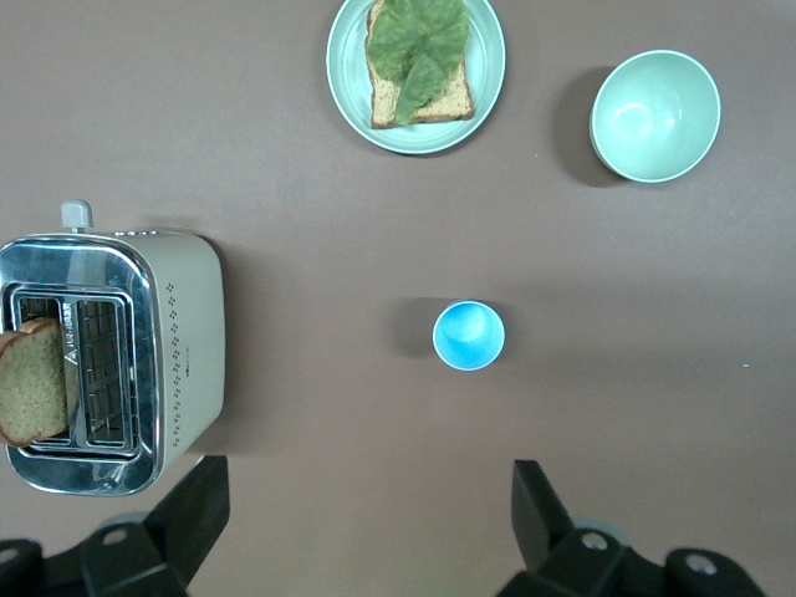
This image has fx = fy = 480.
Which is nearer the left edge of the frame, the blue cup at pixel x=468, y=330 or the toaster? Answer in JSON. -> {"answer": "the toaster"}
When adding a border on one side to centre the toaster, which side is left without a border, right or left? Answer in JSON. -> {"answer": "right"}
